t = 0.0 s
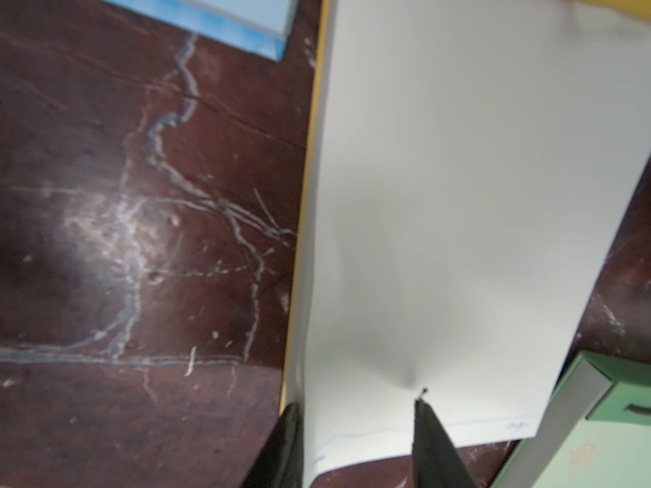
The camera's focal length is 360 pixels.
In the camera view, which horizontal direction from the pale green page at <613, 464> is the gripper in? left
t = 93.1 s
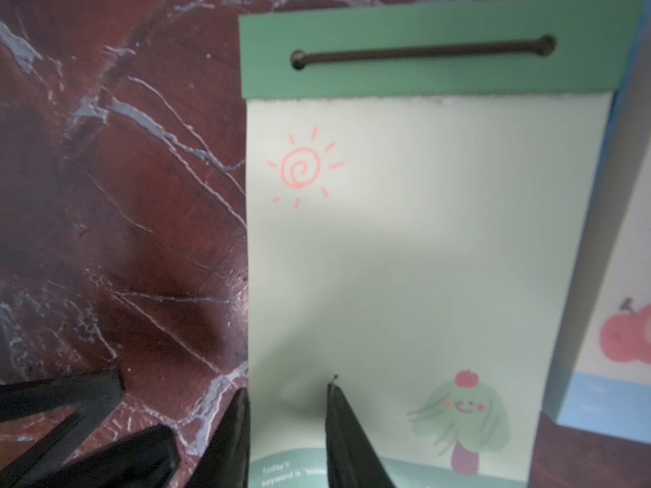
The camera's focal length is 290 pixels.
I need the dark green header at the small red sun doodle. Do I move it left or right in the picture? left
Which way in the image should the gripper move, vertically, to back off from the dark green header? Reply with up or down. down
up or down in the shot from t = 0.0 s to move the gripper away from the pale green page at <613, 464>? up
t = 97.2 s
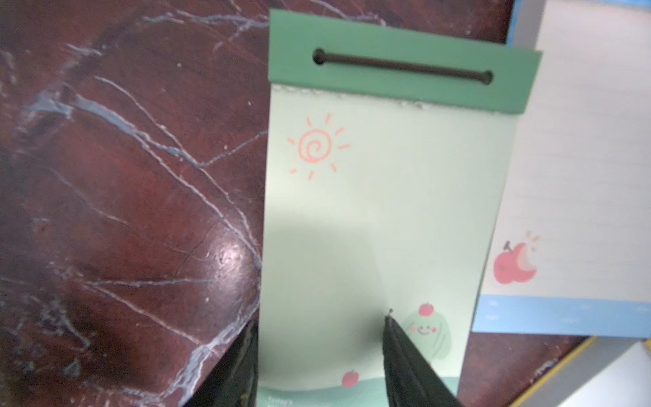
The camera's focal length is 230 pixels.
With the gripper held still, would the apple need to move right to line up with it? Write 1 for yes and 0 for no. 0
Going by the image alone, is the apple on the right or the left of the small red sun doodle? right
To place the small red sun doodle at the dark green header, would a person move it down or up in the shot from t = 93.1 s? up
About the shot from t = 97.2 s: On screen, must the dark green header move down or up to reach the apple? down
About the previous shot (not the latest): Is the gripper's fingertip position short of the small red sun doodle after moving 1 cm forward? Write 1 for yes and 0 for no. 1
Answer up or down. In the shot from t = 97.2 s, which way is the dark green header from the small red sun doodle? up
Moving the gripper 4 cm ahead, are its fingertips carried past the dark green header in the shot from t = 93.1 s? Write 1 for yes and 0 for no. 1
